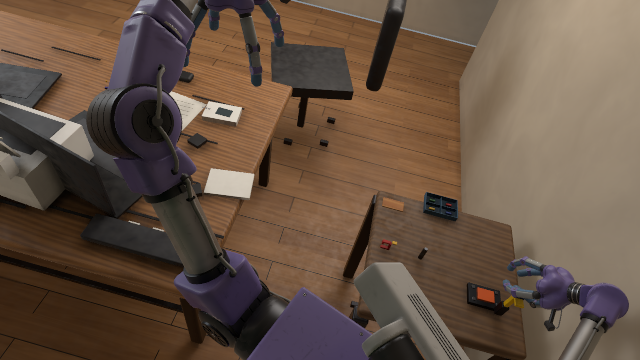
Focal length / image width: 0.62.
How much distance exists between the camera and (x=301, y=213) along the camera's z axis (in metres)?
2.52

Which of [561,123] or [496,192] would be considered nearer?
[561,123]

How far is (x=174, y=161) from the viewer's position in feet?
1.87

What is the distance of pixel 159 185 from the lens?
564 millimetres

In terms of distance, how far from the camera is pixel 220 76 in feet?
6.85

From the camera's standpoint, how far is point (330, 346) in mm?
625

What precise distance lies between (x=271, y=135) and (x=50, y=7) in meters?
3.00

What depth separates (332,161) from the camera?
2.84m

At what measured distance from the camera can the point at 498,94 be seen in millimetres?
2617

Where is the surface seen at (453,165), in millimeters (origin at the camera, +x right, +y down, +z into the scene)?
(991, -108, 2999)

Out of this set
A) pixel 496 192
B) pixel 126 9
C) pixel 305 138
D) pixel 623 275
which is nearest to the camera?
pixel 623 275

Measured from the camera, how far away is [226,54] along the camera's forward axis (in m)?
3.48

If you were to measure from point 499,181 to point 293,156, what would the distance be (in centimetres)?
132.6

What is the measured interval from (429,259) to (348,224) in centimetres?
99.5

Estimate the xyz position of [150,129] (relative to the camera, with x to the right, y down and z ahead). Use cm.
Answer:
(-22.6, -6.7, 53.8)

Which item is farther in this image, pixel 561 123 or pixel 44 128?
pixel 561 123

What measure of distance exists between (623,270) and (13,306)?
8.145 feet

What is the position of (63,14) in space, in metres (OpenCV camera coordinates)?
(-2.224, -1.435, 3.502)

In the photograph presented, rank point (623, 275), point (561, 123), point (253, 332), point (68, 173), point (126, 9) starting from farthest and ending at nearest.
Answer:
point (126, 9)
point (561, 123)
point (68, 173)
point (623, 275)
point (253, 332)

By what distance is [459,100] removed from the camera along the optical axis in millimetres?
3546

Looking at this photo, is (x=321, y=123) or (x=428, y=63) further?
(x=428, y=63)

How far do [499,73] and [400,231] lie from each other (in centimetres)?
167.6

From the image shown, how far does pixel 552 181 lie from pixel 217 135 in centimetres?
145.5
